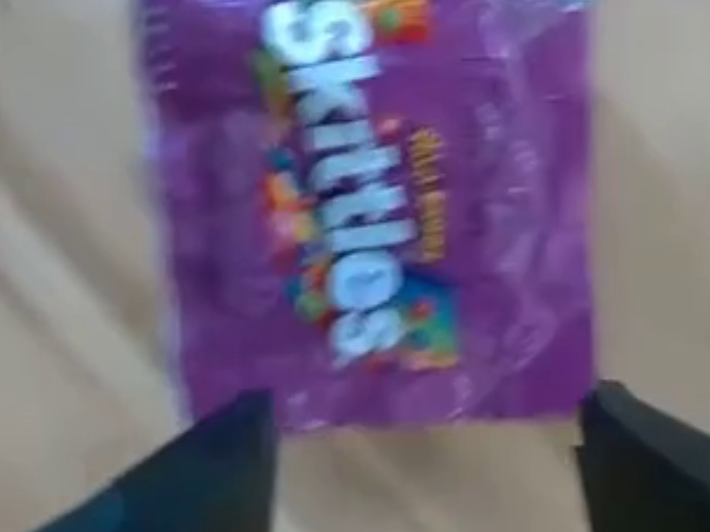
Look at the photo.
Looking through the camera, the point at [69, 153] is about 13.4 centimeters away.
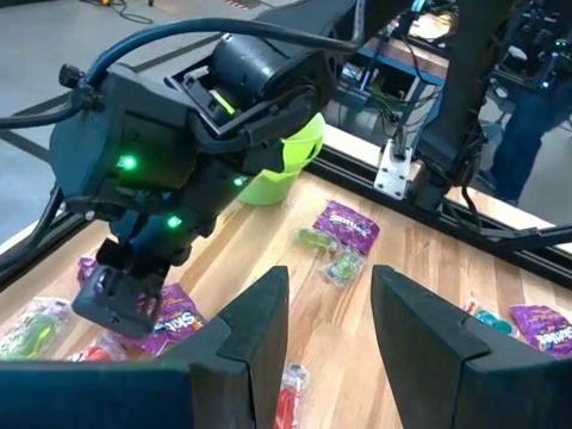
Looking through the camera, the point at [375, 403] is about 36.4 centimeters away.
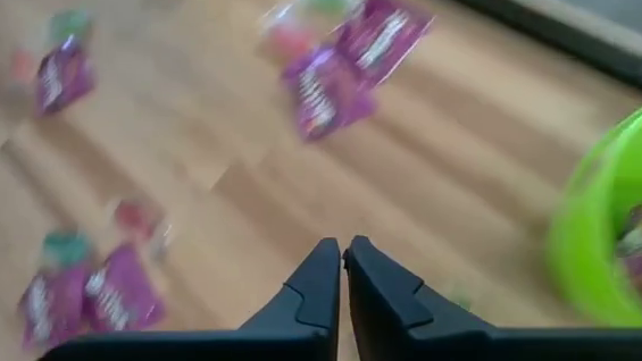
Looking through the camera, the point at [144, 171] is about 36.4 centimeters away.
